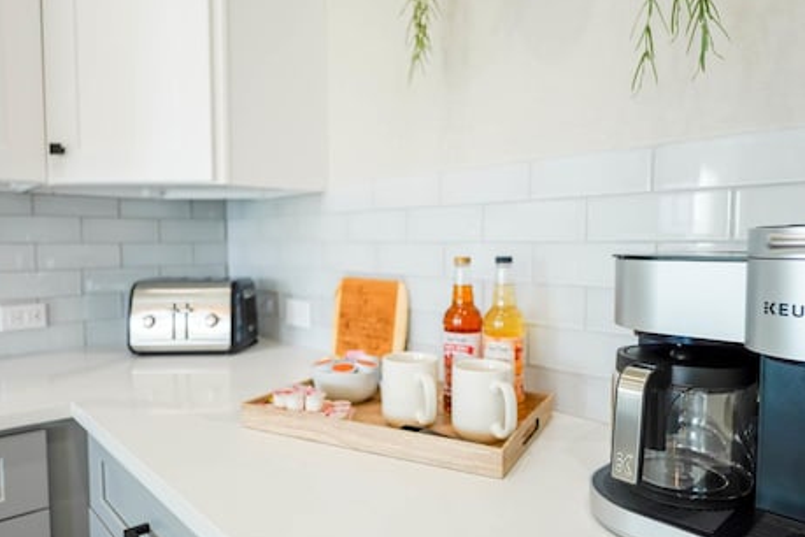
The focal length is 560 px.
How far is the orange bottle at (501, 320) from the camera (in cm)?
102.4
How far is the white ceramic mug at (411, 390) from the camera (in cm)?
89.3
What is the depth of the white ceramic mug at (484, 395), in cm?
82.8
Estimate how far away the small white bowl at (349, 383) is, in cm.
105.8
